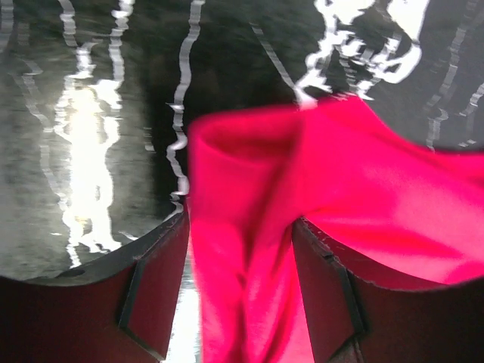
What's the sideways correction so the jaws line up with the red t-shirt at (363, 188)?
64 mm to the right
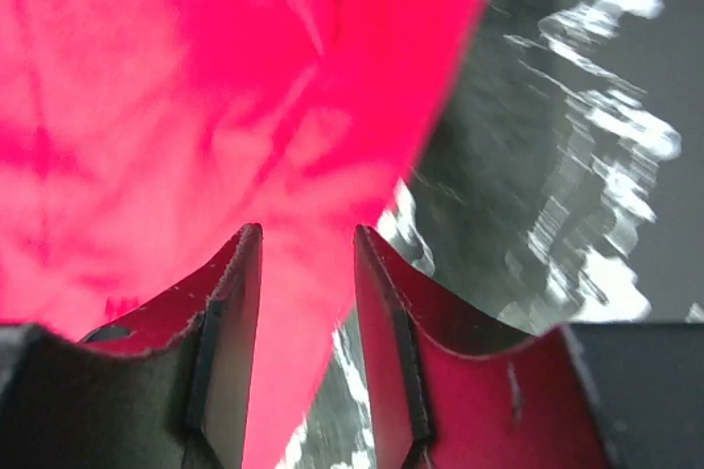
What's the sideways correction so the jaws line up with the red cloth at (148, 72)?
61 mm to the left
